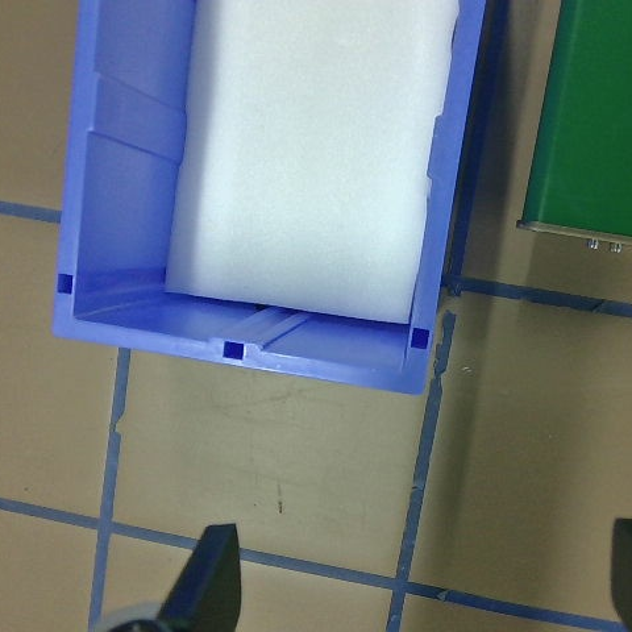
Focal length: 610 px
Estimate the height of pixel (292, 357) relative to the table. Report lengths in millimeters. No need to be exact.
approx. 136 mm
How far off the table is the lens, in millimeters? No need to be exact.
approx. 443 mm
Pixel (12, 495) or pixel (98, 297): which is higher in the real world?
pixel (98, 297)
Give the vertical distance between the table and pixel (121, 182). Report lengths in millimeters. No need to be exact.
approx. 102 mm
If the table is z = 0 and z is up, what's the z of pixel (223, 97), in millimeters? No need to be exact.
approx. 33 mm
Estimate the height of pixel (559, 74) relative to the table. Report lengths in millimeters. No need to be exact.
approx. 67 mm
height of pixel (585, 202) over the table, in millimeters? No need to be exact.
approx. 71 mm
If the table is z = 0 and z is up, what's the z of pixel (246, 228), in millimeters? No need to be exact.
approx. 34 mm
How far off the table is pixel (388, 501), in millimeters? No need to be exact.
approx. 0 mm
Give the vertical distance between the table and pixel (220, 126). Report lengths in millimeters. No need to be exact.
approx. 34 mm
